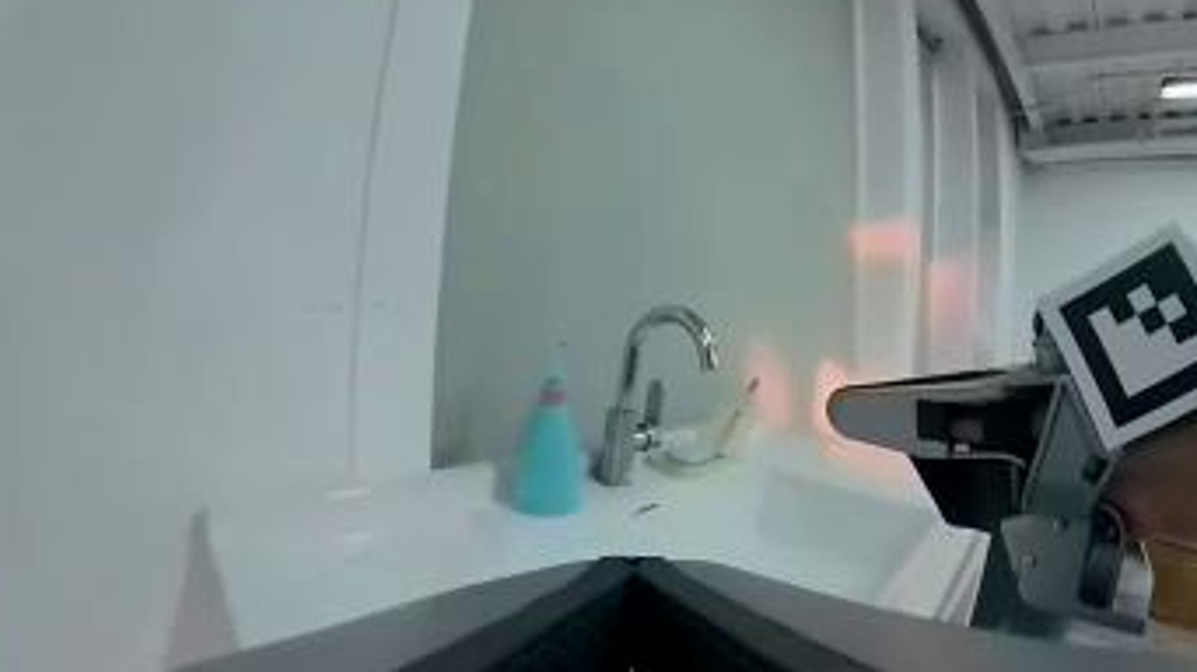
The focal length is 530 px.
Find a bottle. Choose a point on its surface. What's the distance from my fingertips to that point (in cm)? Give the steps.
Where the fingertips would meet: at (660, 530), depth ≈ 11.0 cm
Bottle: at (547, 449), depth ≈ 59.8 cm
Forward = object depth - fingertip depth = 59.8 - 11.0 = 48.8 cm
Right of the fingertips ≈ -9.8 cm
Down from the fingertips ≈ 13.7 cm
Distance = √(forward² + right² + down²) = √(48.8² + (-9.8)² + 13.7²) = 51.6 cm
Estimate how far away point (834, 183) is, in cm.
169.3
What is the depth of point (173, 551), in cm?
39.4
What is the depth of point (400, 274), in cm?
56.6
